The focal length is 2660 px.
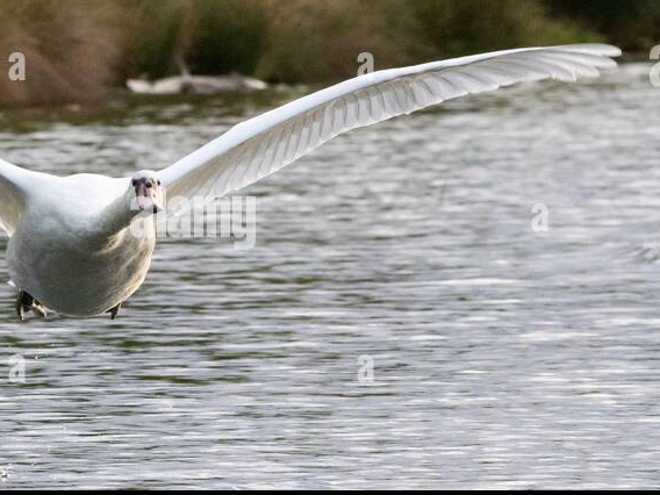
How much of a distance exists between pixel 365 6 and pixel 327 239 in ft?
61.2

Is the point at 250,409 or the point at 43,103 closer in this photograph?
the point at 250,409

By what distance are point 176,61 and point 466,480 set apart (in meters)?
25.6

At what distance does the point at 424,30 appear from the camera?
4113cm

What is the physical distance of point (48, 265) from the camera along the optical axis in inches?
452

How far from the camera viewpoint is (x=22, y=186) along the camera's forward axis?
11574mm

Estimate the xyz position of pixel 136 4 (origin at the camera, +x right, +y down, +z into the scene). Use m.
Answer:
(-2.69, -3.39, 37.01)

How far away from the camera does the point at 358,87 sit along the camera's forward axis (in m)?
12.0

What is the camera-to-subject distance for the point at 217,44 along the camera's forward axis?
37.9 meters

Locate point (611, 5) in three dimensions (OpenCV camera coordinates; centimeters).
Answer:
(489, -421, 4664)

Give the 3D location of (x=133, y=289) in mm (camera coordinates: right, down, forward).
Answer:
(-880, 190, 11883)

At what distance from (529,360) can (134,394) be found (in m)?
2.65

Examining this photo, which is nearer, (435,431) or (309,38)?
(435,431)

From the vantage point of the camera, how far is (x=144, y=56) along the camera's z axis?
37.1m

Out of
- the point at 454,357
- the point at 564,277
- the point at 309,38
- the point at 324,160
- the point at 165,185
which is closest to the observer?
the point at 165,185

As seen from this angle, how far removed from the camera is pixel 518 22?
1676 inches

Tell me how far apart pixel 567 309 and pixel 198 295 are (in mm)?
2661

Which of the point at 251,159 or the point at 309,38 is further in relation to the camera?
the point at 309,38

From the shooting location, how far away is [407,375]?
1550 cm

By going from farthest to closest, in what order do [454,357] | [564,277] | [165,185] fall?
[564,277] → [454,357] → [165,185]

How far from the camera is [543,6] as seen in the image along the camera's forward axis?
45695 mm

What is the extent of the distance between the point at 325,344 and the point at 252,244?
18.4 feet

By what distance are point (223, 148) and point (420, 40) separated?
95.6 ft
